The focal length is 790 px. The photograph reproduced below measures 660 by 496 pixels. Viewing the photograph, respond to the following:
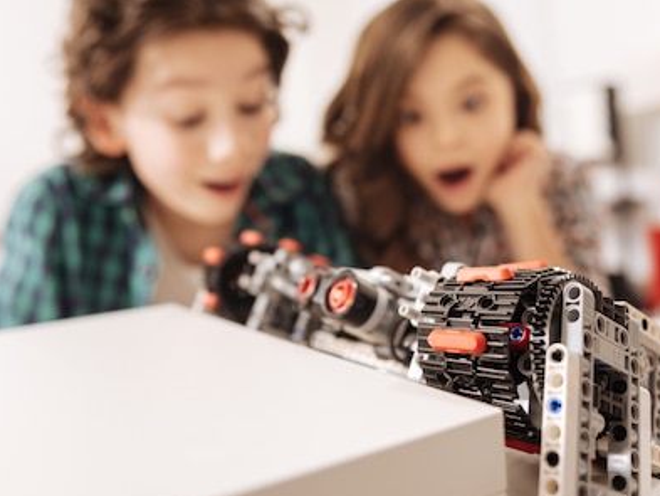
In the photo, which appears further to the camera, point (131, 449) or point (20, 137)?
point (20, 137)

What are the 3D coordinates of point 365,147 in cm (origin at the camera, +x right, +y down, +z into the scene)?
(4, -11, 86)

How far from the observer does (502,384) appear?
36 cm

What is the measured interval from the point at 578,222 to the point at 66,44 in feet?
2.06

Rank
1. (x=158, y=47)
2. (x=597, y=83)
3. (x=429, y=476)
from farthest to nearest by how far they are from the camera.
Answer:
(x=597, y=83), (x=158, y=47), (x=429, y=476)

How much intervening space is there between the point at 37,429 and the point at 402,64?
1.89 ft

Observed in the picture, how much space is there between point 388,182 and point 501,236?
0.47 feet

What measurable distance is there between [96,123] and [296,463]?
0.66 m

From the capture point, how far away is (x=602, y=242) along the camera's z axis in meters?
0.99

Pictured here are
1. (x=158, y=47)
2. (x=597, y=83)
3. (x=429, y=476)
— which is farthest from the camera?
(x=597, y=83)

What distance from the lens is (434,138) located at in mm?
836

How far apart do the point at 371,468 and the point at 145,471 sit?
87 millimetres

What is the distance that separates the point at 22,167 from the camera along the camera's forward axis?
2539mm

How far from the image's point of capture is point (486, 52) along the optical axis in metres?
0.83

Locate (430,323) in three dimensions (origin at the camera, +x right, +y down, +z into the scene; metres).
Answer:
(0.05, 0.04, 0.38)

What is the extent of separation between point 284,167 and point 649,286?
5.93ft

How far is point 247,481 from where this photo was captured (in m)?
0.29

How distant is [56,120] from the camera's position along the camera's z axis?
2564mm

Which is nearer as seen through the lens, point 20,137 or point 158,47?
point 158,47

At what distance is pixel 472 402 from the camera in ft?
1.18

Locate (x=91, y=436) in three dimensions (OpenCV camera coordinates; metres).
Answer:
(-0.10, 0.08, 0.34)

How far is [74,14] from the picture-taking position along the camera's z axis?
0.86 meters

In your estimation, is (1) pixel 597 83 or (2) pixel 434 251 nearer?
(2) pixel 434 251
